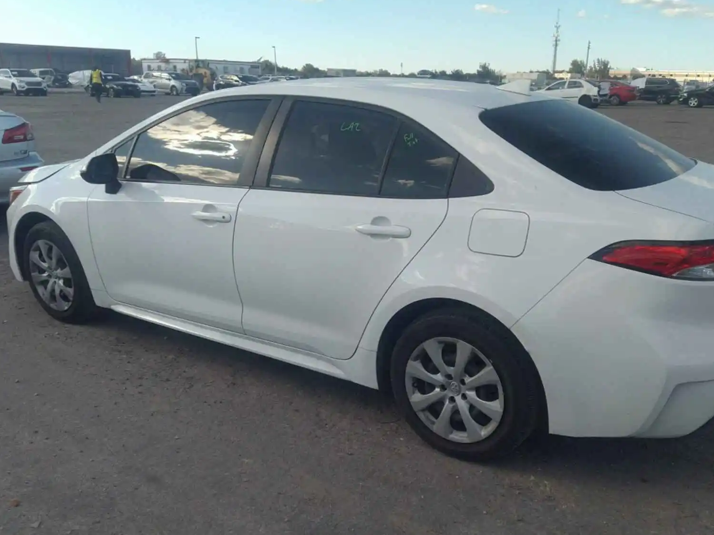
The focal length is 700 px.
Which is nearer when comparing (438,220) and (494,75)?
(438,220)

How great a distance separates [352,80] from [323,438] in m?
2.01

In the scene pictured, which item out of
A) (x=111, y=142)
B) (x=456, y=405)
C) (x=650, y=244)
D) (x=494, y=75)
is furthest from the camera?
(x=494, y=75)

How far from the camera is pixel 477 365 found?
310 cm

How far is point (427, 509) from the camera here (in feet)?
9.49

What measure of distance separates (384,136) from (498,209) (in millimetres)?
777

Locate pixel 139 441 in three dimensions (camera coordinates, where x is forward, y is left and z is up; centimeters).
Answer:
(349, 107, -86)

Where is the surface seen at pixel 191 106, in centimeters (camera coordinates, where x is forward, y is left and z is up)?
(426, 97, 95)

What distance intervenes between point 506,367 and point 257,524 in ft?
4.00

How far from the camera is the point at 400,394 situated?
3.36m

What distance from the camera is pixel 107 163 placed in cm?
438

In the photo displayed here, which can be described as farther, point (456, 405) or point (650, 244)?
point (456, 405)

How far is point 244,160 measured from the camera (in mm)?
3921

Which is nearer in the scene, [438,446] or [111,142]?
[438,446]

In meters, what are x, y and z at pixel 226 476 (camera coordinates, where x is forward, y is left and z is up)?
(3.18, 0.59, -0.95)

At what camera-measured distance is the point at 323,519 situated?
2.85 m

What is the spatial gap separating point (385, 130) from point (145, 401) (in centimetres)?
197

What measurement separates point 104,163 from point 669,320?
3334mm

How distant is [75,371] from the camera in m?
4.30

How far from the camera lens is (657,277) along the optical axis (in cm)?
266

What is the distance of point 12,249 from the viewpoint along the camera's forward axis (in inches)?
205

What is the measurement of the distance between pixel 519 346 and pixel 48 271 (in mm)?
3501

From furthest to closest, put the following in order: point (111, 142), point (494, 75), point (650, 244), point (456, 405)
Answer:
point (494, 75) > point (111, 142) > point (456, 405) > point (650, 244)
